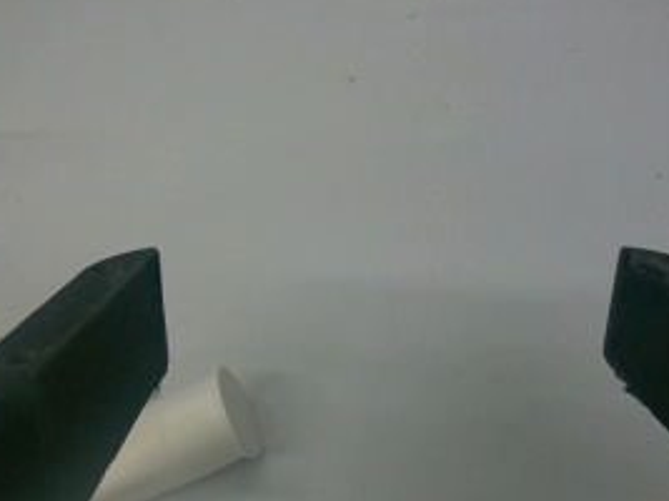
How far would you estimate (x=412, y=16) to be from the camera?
0.261 m

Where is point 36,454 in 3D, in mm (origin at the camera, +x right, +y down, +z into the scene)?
(-34, 23, 62)

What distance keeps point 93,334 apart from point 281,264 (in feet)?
0.409

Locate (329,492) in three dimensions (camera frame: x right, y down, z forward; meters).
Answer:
(-0.001, 0.066, 0.150)

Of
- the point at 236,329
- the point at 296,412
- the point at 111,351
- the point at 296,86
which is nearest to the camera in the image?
the point at 111,351

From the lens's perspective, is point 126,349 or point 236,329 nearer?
point 126,349

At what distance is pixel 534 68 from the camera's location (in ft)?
0.738

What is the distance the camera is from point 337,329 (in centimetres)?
17.7

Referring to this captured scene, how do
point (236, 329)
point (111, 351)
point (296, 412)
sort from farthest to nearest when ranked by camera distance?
point (236, 329) → point (296, 412) → point (111, 351)

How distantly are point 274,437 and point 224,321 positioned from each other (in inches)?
1.77

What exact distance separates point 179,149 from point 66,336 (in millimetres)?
187

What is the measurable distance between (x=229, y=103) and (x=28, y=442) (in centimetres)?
21.2

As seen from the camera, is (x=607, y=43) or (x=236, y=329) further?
(x=607, y=43)

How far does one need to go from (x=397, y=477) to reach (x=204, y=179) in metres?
0.141

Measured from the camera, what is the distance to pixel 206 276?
200mm

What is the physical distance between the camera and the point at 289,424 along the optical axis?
163 millimetres

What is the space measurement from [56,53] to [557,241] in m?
0.291

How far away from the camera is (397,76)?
0.240m

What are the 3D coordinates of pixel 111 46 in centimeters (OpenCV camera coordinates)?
(-12.6, -11.5, 30.4)

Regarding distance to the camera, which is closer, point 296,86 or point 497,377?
point 497,377

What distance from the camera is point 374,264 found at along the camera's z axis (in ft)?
0.617

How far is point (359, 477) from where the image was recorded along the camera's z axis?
0.151m

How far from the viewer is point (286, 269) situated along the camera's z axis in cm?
19.4
